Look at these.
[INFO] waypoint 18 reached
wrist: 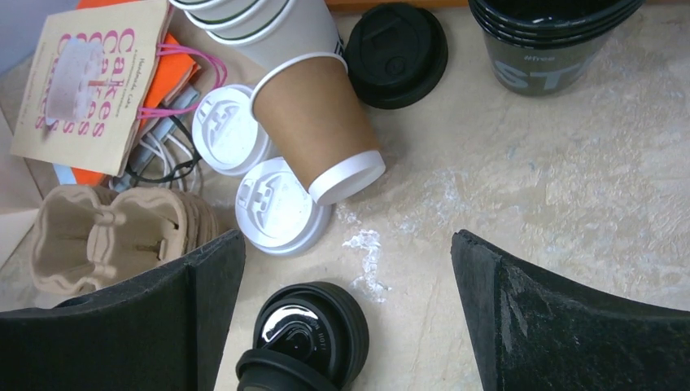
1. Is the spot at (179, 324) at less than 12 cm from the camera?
Yes.
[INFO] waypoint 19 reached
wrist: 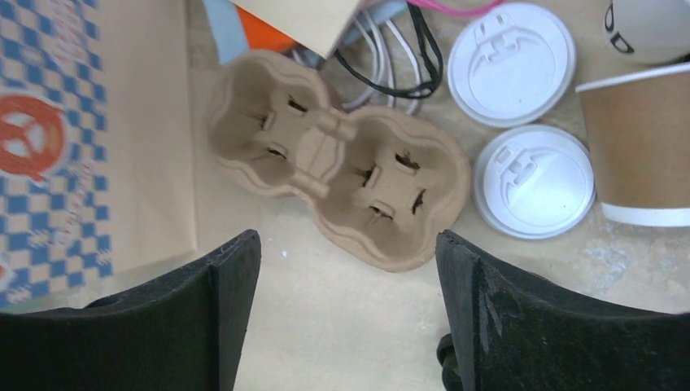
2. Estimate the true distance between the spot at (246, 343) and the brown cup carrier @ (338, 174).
Around 22.7 cm, point to point.
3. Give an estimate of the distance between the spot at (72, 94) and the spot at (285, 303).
Straight line: 26.1 cm.
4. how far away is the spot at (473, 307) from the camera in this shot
Somewhere near 10.4 cm.
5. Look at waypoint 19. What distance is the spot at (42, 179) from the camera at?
About 26.5 cm from the camera.
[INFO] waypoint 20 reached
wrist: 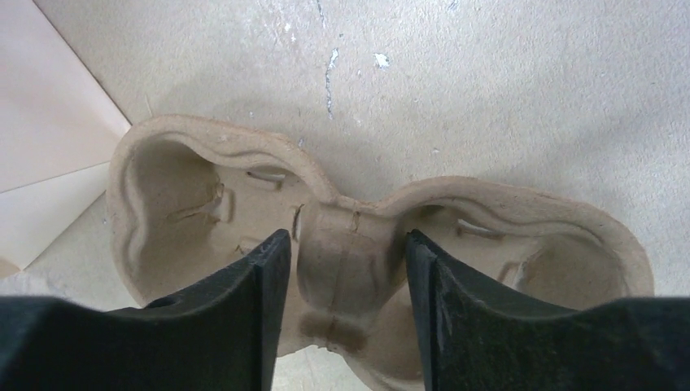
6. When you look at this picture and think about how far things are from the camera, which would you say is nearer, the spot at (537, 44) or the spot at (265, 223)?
The spot at (537, 44) is in front.
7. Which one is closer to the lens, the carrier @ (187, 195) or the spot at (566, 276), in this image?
The spot at (566, 276).
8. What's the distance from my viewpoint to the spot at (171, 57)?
Depth: 17.2 cm.
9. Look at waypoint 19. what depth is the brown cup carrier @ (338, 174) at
Maybe 26.3 cm.
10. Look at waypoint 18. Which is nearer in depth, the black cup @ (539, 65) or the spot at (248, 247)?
The black cup @ (539, 65) is in front.
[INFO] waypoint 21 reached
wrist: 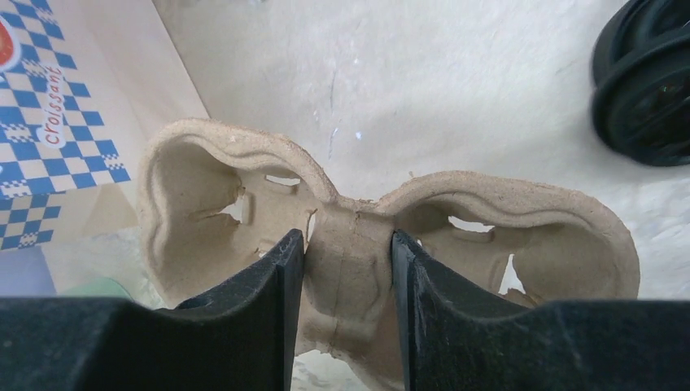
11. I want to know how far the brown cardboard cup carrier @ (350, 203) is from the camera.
Somewhere near 13.6 cm.
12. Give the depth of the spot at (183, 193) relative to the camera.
That's 17.3 cm.
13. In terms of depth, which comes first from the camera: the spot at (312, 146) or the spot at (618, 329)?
The spot at (618, 329) is nearer the lens.
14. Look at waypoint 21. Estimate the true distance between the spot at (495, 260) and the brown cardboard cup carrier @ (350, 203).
Approximately 8.0 cm.
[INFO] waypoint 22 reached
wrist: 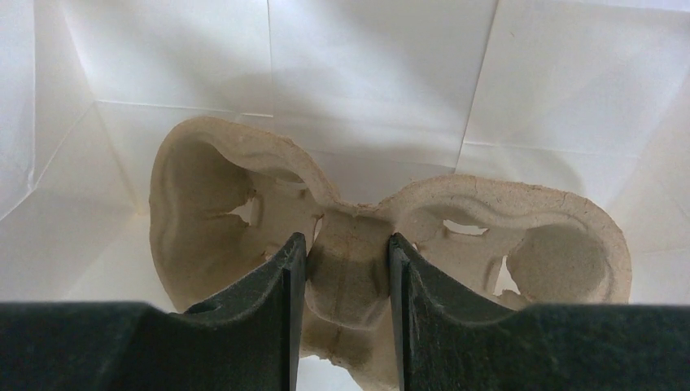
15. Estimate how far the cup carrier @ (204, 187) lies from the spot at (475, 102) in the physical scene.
Straight line: 14.0 cm.
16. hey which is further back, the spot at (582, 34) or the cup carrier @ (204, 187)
the cup carrier @ (204, 187)
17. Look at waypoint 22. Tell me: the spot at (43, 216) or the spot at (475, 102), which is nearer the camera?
The nearer one is the spot at (475, 102).
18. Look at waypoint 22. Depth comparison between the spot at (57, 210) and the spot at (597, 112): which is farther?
The spot at (57, 210).
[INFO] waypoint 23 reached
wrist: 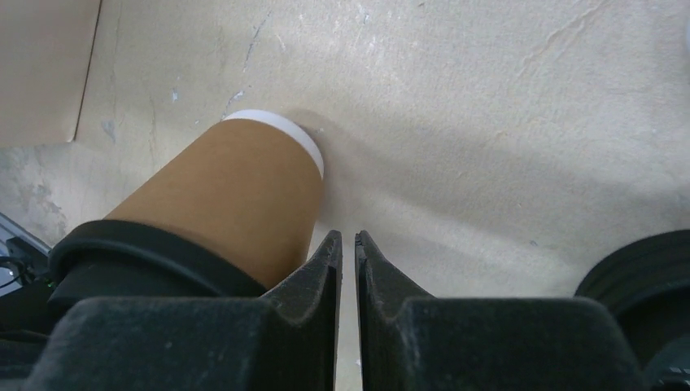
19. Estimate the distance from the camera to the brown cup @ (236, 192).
About 12.9 cm from the camera.
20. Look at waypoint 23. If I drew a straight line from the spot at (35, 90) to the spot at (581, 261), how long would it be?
Best guess: 34.4 cm.
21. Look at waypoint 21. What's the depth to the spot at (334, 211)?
It's 14.0 cm away.
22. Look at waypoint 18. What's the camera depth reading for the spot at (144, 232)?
Close to 32.9 cm.
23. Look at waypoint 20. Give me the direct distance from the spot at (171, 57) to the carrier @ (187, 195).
It's about 6.9 cm.
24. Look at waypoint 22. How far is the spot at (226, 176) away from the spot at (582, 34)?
I'd say 17.6 cm.
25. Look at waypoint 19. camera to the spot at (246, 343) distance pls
About 37.3 cm.
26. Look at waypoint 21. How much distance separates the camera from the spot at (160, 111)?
About 30.5 cm.
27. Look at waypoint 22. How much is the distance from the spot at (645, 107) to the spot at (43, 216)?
Around 35.5 cm.
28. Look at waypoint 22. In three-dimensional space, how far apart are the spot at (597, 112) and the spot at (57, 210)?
32.3 cm
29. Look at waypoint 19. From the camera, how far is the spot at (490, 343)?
It's 9.3 cm away.
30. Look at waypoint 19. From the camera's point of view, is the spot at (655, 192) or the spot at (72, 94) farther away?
The spot at (72, 94) is deeper.
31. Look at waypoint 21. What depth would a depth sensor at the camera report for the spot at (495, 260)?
Close to 16.7 cm.
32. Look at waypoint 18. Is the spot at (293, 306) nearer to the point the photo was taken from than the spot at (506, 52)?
No.
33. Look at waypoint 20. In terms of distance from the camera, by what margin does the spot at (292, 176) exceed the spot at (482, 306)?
Something like 10.4 cm.
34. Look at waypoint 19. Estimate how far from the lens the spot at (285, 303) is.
Its depth is about 35.6 cm.
